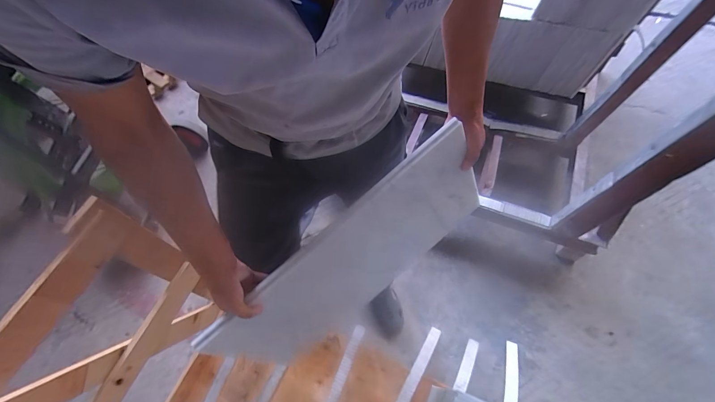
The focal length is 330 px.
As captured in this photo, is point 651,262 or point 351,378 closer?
point 351,378

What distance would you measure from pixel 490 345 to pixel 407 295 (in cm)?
33.4

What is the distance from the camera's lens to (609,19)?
1235 millimetres

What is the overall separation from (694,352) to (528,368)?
580mm

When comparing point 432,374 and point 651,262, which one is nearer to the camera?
point 432,374

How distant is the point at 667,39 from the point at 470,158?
84.7 cm

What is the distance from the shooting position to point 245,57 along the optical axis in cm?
27.7

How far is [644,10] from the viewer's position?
1.20m

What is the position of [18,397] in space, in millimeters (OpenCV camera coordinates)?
(-618, 358, 596)

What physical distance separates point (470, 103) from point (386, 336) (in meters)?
0.91

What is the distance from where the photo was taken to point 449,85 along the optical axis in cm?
59.5

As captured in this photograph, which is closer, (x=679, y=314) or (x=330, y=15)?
(x=330, y=15)

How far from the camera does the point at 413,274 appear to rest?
51.95 inches

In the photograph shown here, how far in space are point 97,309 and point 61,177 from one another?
0.56m

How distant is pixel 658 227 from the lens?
1394 mm

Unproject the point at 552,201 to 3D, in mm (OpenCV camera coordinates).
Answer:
(828, 1, 1387)

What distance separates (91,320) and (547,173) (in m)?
2.05

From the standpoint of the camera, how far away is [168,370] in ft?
3.97

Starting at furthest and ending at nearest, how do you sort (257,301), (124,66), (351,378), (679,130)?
(351,378) > (679,130) > (257,301) > (124,66)

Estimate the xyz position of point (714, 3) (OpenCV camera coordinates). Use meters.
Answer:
(0.937, -0.517, 0.857)

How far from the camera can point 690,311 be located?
1.20 metres

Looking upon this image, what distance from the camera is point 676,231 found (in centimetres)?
136.6

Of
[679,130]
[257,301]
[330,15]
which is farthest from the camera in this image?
[679,130]
